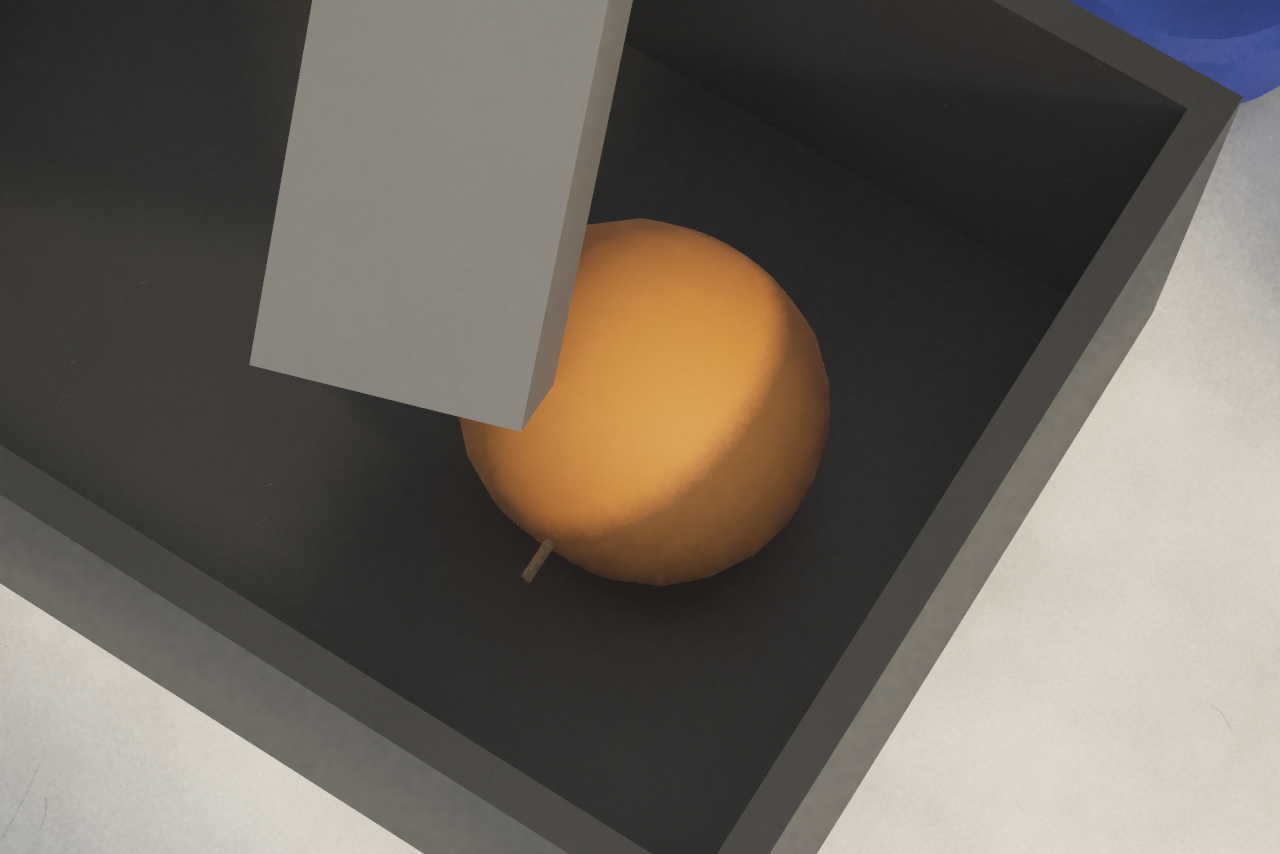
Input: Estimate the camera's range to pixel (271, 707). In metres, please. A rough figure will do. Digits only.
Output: 0.61
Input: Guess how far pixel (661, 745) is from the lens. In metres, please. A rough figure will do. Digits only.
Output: 0.68
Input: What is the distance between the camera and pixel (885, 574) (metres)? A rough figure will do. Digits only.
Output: 0.69
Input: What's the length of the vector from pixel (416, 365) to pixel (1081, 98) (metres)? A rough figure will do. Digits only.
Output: 0.15
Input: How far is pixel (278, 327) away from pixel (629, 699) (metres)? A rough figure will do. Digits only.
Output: 0.14
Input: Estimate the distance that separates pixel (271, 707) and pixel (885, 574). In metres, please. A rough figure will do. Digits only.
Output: 0.15
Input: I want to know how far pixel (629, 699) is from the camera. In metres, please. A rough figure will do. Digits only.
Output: 0.68
